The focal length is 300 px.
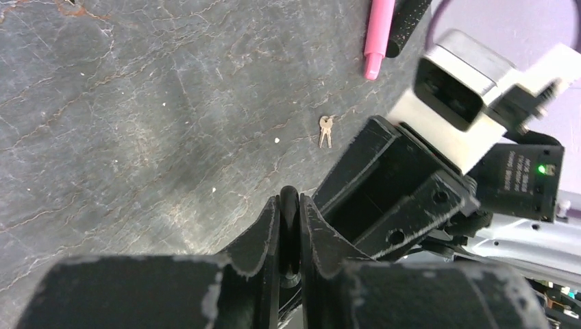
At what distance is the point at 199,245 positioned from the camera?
11.96 inches

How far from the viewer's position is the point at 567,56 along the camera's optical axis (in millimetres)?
140

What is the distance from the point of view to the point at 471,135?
0.170m

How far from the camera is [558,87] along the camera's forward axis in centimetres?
13.9

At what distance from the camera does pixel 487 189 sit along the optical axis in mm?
220

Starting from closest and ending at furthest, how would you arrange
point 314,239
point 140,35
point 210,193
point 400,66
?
point 314,239 → point 140,35 → point 210,193 → point 400,66

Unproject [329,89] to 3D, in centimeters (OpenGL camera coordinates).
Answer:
(4.7, 10.7, -41.5)

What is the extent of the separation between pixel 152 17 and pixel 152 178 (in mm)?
140

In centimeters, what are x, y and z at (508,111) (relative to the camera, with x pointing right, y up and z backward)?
(10.7, 2.7, -14.7)

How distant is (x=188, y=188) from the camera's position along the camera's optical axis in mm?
290

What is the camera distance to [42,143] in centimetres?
21.2

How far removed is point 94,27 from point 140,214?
0.155 m

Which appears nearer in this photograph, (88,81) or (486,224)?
(88,81)

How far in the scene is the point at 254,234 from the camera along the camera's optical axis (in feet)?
0.310

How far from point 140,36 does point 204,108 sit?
0.263 ft

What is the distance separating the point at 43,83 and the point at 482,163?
0.326m

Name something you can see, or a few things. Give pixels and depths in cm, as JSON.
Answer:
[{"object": "thin rounded black bar", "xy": [289, 196], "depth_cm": 14.0}]

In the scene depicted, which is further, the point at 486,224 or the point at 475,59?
the point at 486,224
